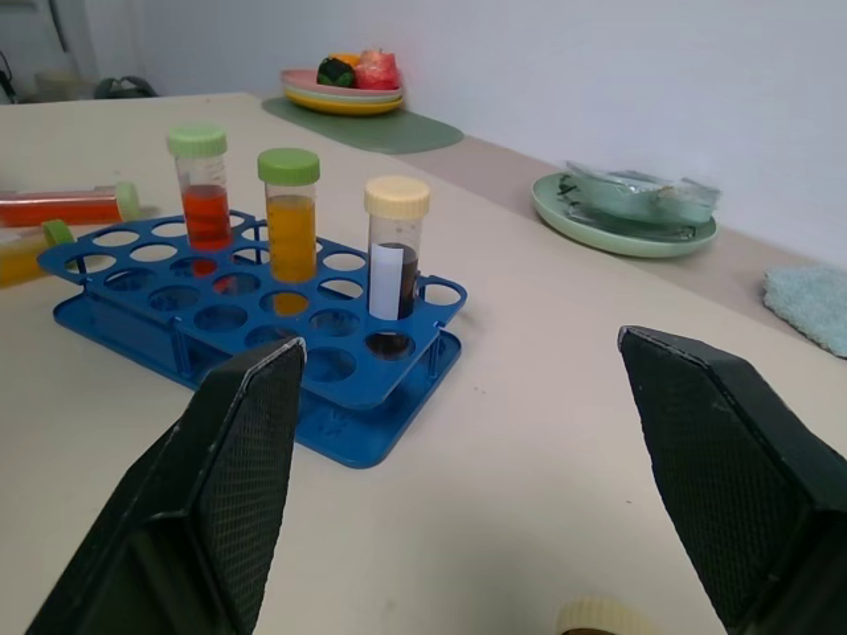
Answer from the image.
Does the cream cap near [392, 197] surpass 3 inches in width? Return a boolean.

false

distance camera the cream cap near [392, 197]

10.4 inches

